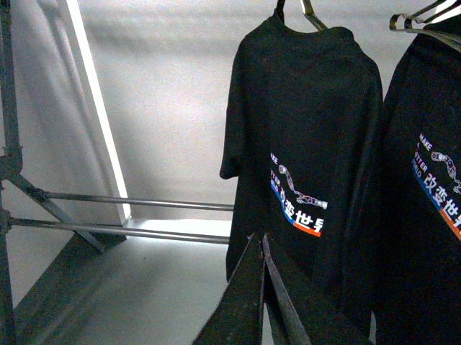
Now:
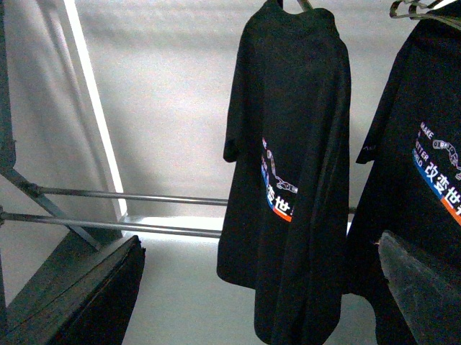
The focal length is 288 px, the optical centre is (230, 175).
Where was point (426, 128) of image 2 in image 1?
[424, 139]
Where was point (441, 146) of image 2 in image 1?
[440, 158]
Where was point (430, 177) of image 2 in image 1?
[429, 188]
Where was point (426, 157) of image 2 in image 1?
[424, 168]
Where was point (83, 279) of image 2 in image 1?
on the gripper
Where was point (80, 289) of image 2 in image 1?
on the gripper
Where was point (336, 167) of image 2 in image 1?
moved
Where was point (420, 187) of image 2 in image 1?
[419, 197]
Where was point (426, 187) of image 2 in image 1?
[425, 198]
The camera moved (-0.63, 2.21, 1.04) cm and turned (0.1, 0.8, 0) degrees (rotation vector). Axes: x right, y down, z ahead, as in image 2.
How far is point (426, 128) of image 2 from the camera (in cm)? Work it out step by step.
Same point in image 1: (424, 139)
Lens distortion: small
Without the rotation = (424, 139) rotated by (-0.1, -0.8, 0) degrees = (418, 140)
Parallax in y = 140 − 128 = 12 px
Pixels from centre = 140 − 175 = -35 px
Depth = (focal length × move down − pixels from centre × move ahead) ÷ parallax = (288 × 2.21 − (-35) × 1.04) ÷ 12 = (636.48 − (-36.4)) ÷ 12 = 672.88 ÷ 12 = 56.1 cm
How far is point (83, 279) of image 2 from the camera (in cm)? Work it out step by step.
Same point in image 1: it moves with the camera, so can't triangulate
Estimated depth ≈ 7.6 cm
